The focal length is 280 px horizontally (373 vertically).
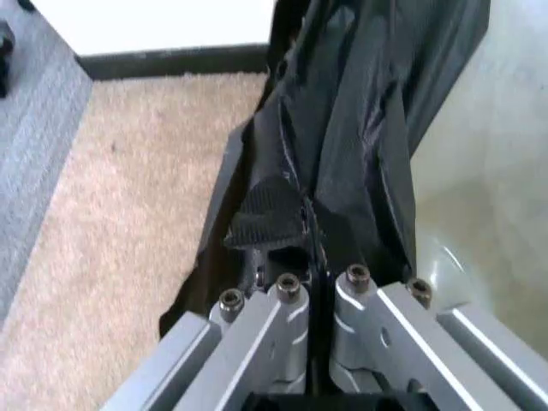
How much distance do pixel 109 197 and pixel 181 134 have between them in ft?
0.57

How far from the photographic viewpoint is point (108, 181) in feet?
1.87

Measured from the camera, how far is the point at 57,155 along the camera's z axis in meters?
0.64

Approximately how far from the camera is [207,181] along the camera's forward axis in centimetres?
50.7

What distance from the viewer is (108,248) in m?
0.52

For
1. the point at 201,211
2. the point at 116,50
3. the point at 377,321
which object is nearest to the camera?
the point at 377,321

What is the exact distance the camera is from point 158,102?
599mm

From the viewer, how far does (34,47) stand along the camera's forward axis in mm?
801

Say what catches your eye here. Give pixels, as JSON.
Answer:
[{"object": "garbage bag", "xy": [360, 128]}]

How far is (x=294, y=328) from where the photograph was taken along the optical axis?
0.277 feet

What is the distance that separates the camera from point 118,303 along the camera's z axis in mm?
478

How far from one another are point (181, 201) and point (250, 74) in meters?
0.23

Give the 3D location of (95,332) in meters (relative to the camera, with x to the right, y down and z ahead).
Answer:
(-0.301, 0.159, 0.472)

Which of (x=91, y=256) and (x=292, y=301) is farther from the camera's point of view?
(x=91, y=256)

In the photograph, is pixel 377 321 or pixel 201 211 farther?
pixel 201 211

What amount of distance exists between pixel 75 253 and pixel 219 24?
1.395ft

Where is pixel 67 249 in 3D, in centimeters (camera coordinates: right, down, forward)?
(-40.2, 6.1, 54.3)

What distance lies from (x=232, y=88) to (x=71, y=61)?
1.648 ft
